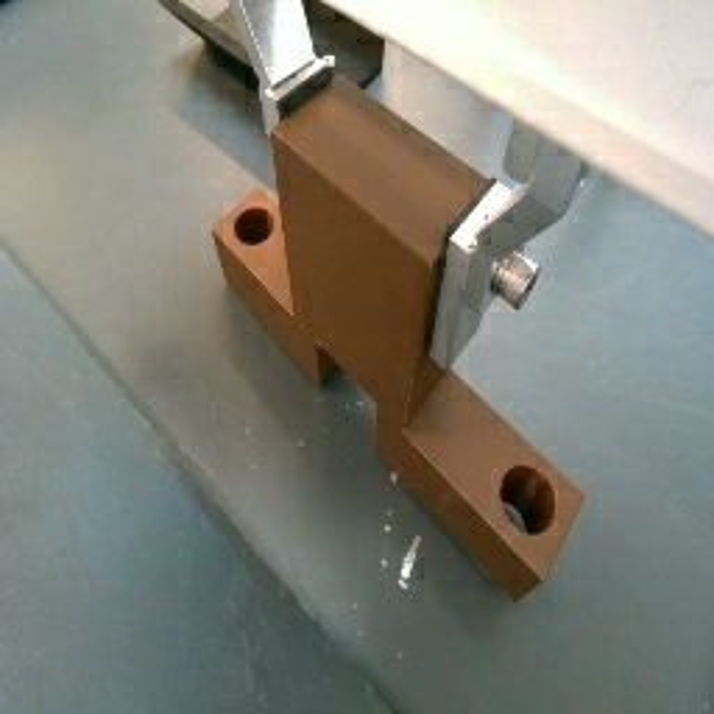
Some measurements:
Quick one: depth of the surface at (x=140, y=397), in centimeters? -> 21.0 cm.
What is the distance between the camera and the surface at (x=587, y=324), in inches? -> 8.9 in.
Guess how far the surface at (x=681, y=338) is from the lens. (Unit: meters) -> 0.222 m.
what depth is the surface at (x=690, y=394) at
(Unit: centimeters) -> 21.0 cm.
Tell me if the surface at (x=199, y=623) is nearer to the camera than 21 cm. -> Yes.
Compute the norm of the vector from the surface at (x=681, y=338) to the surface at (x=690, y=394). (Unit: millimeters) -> 25 mm.
